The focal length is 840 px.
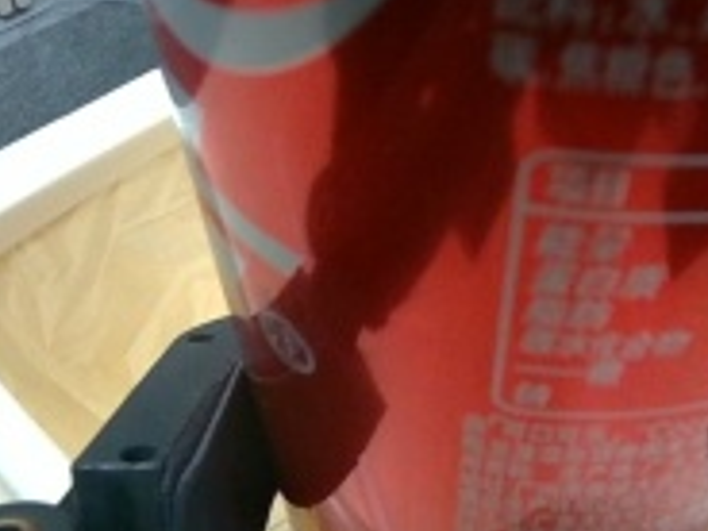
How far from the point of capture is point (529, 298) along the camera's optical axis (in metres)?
0.05

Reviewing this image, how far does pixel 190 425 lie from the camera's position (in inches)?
3.01

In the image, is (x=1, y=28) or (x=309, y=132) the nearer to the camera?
(x=309, y=132)

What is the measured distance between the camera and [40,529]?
67 mm

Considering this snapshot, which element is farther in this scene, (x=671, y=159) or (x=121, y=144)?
(x=121, y=144)

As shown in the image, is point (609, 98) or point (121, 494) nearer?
point (609, 98)

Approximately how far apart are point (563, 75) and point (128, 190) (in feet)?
0.47

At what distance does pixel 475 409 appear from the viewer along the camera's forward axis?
60 mm

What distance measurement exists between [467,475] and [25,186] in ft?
0.38

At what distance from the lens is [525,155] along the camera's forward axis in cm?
4.6

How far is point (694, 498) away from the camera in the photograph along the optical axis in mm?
68

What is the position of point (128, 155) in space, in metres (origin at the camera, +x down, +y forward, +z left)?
(-0.021, 0.170, 0.043)

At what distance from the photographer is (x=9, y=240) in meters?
0.15

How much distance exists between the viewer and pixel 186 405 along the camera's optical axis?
0.08 m

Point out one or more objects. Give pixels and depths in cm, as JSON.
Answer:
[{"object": "tub", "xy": [40, 267], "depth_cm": 16.4}, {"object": "can", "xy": [552, 240], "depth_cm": 4.9}]

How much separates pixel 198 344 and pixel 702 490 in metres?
0.05

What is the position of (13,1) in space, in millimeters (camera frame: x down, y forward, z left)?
(-473, 1597, 608)
